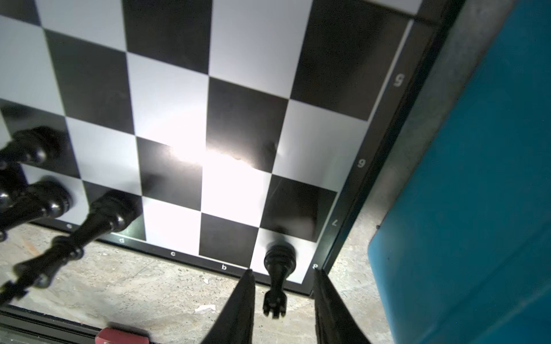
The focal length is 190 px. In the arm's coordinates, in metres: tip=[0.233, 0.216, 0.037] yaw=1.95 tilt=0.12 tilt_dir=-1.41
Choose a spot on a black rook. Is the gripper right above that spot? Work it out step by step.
Black rook: pixel (278, 259)
Where the gripper would land: (280, 280)
Offset right in the picture: about -0.002 m
Offset up in the picture: about 0.002 m
Picture right, in the arm's axes = (cos(yaw), sin(yaw)) = (cos(1.95), sin(1.95)) = (-0.370, 0.929)
Picture up, in the arm's axes = (-sin(yaw), cos(yaw)) = (-0.929, -0.370)
Move = offset right * picture right + offset up * picture up = -0.002 * (-0.370, 0.929) + 0.002 * (-0.929, -0.370) = (-0.001, -0.003) m
New position = tip + move = (0.233, 0.216) + (-0.001, -0.003) = (0.232, 0.213) m
Length of the move = sqrt((-0.001)^2 + (-0.003)^2) = 0.003 m
Lined up (within 0.02 m)? 0.003 < 0.02, so yes
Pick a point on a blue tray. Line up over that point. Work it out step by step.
Blue tray: pixel (477, 178)
Where the gripper would land: (280, 280)
Offset right in the picture: about 0.067 m
Offset up in the picture: about 0.056 m
Picture right, in the arm's axes = (cos(yaw), sin(yaw)) = (cos(1.95), sin(1.95)) = (-0.370, 0.929)
Picture up, in the arm's axes = (-sin(yaw), cos(yaw)) = (-0.929, -0.370)
Move = offset right * picture right + offset up * picture up = 0.067 * (-0.370, 0.929) + 0.056 * (-0.929, -0.370) = (-0.077, 0.042) m
New position = tip + move = (0.233, 0.216) + (-0.077, 0.042) = (0.156, 0.258) m
Length of the move = sqrt((-0.077)^2 + 0.042^2) = 0.088 m
Lined up to begin with (within 0.02 m)? 0.088 >= 0.02, so no
